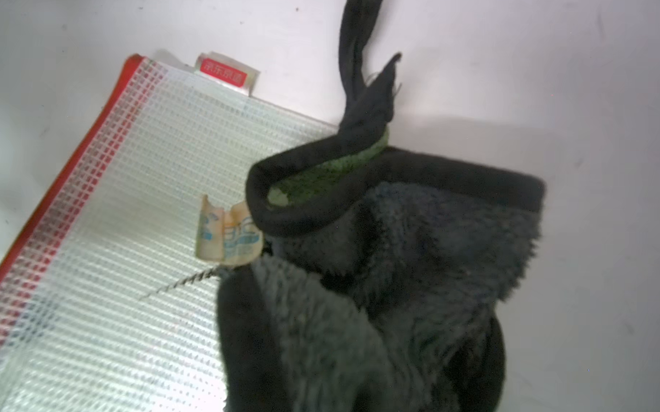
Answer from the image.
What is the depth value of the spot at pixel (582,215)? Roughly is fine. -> 0.09 metres
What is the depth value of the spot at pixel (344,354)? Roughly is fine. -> 0.08 metres
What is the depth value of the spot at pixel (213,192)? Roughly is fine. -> 0.11 metres
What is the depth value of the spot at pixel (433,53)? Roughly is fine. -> 0.11 metres
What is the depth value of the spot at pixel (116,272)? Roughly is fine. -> 0.11 metres
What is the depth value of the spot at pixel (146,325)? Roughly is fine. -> 0.10 metres
